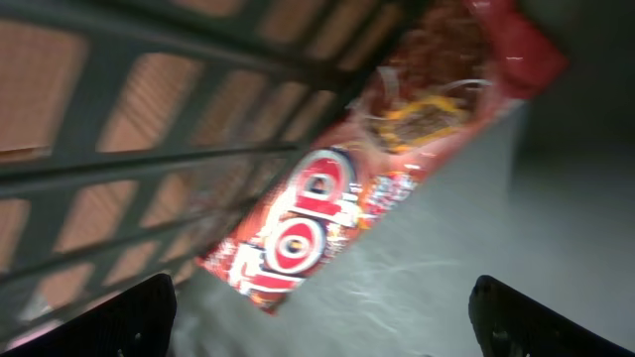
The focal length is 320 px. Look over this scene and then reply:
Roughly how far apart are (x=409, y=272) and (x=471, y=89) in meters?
0.084

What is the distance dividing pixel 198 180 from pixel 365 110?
0.064m

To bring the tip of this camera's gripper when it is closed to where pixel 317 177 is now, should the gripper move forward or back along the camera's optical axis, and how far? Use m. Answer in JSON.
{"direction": "forward", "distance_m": 0.037}

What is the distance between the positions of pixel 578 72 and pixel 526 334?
9.4cm

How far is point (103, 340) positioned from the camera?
2.73 inches

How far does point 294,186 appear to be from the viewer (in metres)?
0.135

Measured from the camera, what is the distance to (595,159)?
4.48 inches

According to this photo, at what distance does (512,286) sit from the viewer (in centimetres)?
13.3

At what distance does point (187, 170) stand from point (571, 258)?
142mm

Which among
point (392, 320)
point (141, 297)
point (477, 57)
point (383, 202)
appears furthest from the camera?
point (392, 320)

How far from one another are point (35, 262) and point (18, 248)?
0.033 ft

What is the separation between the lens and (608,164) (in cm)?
11.2

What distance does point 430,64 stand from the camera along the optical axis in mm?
114

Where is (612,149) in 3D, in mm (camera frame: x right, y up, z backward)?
(102, 10, -111)

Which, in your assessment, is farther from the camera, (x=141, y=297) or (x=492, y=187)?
(x=492, y=187)

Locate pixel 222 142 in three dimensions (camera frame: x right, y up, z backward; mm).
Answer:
(-29, 11, -94)

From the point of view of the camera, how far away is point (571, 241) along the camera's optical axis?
121mm

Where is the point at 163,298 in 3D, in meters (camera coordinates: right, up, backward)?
(-0.047, -0.035, -0.095)

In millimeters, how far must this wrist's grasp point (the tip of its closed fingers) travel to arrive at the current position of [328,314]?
87

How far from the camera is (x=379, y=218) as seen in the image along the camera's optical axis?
0.150 m

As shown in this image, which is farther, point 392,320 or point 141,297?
point 392,320

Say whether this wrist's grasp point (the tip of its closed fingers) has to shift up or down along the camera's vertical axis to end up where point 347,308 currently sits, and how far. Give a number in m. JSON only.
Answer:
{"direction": "down", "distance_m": 0.034}

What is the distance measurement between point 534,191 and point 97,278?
160 millimetres

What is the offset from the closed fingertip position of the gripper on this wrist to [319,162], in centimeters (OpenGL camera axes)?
(0.1, 4.1, -3.5)

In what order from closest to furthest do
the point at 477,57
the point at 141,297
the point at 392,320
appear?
the point at 141,297 → the point at 477,57 → the point at 392,320

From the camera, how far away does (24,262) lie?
7.5 centimetres

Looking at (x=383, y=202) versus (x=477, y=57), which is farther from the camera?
(x=383, y=202)
